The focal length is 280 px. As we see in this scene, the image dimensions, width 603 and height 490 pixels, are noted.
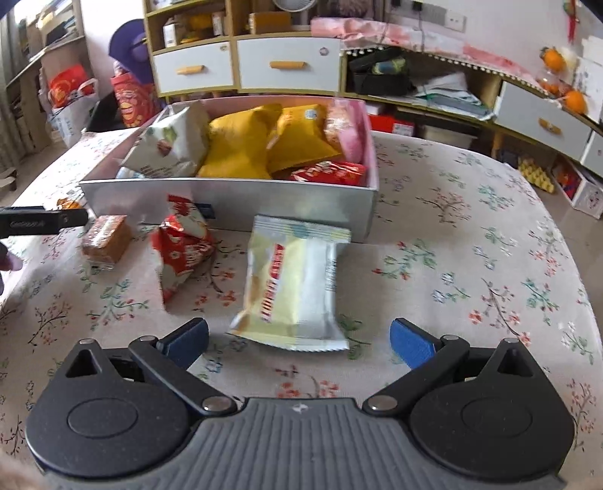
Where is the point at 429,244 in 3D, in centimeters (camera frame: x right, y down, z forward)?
(9.9, -0.9, 19.8)

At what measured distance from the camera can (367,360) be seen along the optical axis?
0.141 m

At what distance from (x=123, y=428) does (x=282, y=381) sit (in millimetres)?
101

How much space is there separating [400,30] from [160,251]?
0.990m

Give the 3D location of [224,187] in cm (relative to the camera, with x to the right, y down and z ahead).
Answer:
(-4.9, -4.5, 17.6)

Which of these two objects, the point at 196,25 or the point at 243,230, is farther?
the point at 196,25

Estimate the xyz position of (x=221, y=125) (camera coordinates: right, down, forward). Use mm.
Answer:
(-64, -109, 208)

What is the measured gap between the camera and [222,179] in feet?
0.565

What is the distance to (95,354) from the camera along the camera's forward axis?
6.7 centimetres

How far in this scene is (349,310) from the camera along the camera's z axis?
0.534ft

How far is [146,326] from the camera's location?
0.152m

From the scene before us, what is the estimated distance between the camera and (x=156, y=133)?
18.4 cm

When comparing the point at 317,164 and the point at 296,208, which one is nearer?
the point at 296,208

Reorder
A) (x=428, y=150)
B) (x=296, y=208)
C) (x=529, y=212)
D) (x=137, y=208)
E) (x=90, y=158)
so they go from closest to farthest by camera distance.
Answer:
(x=296, y=208) < (x=137, y=208) < (x=529, y=212) < (x=428, y=150) < (x=90, y=158)

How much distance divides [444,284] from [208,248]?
6.34 inches

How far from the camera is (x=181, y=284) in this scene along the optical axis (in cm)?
16.7

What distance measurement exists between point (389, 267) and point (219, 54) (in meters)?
1.034

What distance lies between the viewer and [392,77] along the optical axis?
74.1 cm

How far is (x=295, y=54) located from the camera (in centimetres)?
76.8

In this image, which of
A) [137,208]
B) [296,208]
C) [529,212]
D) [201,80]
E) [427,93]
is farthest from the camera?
[201,80]

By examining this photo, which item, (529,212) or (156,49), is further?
(156,49)

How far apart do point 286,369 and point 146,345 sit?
0.259ft

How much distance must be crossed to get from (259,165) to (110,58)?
5.766 ft
